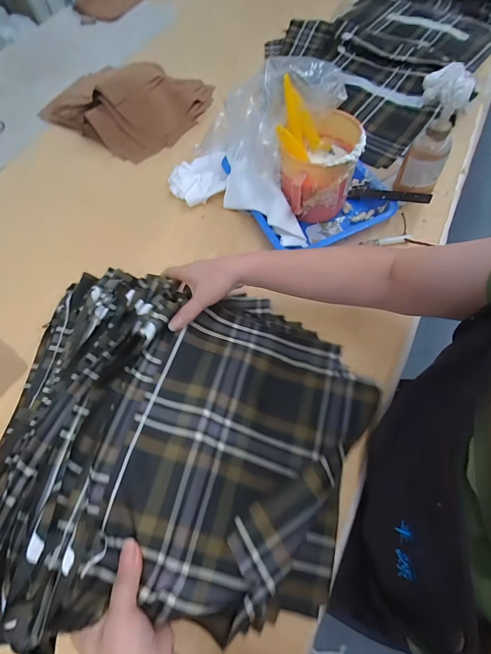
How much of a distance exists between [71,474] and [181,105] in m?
0.753

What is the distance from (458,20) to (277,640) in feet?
3.916

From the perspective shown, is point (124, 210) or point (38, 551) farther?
point (124, 210)

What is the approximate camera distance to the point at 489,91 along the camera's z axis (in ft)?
2.131

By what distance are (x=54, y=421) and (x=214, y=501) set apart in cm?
18.9

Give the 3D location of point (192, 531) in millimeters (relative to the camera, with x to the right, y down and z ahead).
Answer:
(-50, 193, 299)

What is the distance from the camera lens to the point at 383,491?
30.8cm

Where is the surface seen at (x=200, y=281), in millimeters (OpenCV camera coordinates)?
(-56, -58, 398)

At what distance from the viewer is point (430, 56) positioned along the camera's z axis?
0.665 meters

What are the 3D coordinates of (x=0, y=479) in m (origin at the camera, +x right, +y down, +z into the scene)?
(-0.227, 0.141, 0.293)

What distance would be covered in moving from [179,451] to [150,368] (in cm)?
10.8

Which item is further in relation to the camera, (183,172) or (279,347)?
(183,172)

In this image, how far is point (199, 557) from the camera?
29.6cm

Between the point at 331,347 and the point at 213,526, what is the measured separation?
0.868 feet

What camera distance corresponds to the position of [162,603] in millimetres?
279

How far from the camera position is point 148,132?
26.78 inches

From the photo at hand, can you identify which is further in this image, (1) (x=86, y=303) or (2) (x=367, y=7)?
(2) (x=367, y=7)

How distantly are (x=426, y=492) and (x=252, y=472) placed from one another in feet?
0.565

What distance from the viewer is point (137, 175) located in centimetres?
67.6

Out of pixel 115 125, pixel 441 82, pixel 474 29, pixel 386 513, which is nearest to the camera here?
pixel 386 513

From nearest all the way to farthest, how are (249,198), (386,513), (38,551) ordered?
(38,551), (386,513), (249,198)

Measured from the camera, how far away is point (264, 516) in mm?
333

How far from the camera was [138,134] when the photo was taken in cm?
67.5
